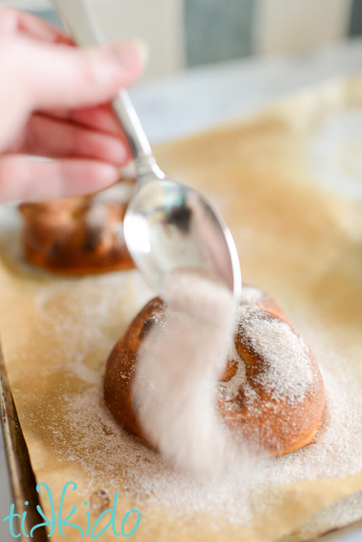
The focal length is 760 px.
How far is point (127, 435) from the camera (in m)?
0.22
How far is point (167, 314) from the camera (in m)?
0.23
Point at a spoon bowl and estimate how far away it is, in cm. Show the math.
Pixel: (177, 234)
Edges: (131, 201), (240, 279)
Span in the image = √((240 − 131)² + (279 − 201)²) = 134 px
Physical span ≈ 4.4 cm
Distance = focal length × physical span / span in the image = 760 × 4.4 / 134 = 25.0 cm
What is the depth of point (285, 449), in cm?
21.2
